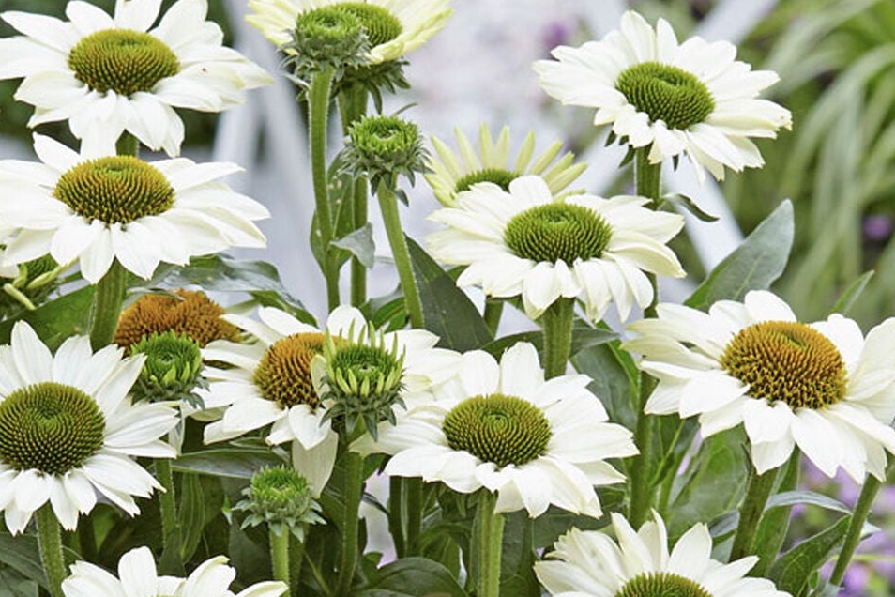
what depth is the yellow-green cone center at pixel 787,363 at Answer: 87.3 centimeters or so.
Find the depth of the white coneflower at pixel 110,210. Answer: 86.6 centimeters from the camera.
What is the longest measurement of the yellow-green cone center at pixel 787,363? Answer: 3.6 centimeters, roughly.
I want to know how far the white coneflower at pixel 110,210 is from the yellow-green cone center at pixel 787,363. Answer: About 20.8 centimeters.
